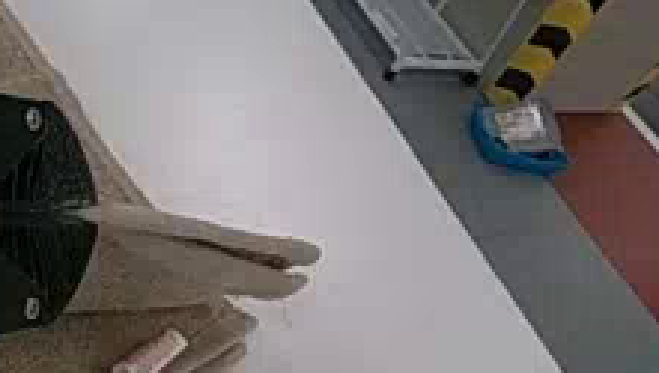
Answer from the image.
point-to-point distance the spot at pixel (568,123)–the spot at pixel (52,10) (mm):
2431
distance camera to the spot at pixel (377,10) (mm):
2270
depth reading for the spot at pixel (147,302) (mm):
262
